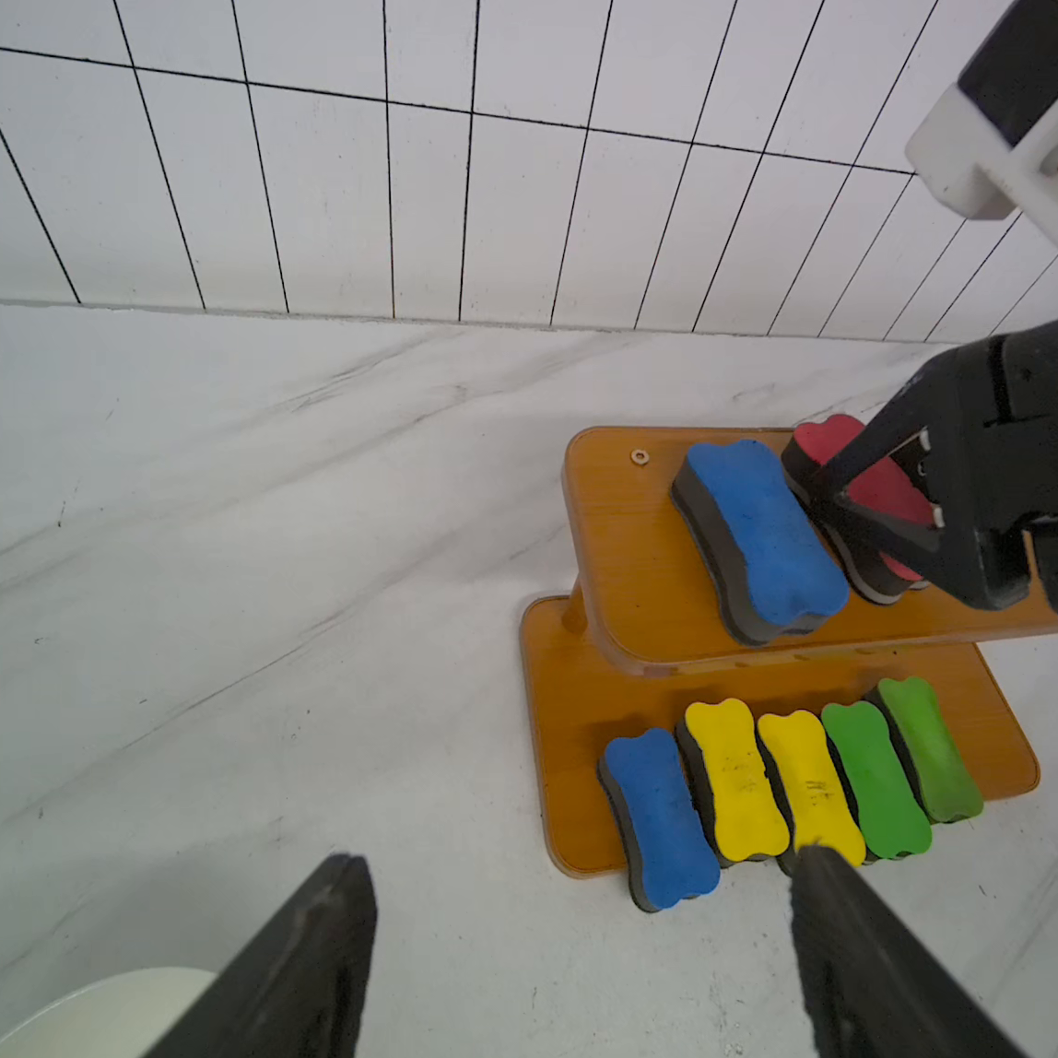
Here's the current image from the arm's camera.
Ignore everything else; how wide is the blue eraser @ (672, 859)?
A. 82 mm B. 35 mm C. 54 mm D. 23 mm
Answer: B
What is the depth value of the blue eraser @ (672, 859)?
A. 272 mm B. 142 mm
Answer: A
